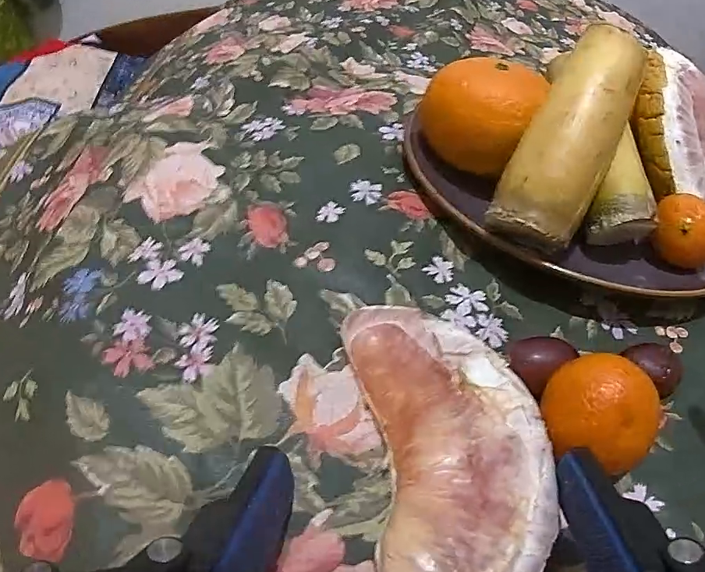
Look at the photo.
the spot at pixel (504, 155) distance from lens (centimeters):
20
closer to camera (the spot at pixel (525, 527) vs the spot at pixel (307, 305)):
spot at pixel (525, 527)
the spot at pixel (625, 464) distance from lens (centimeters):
11
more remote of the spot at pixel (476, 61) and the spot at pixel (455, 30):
spot at pixel (455, 30)
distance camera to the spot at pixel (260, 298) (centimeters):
17
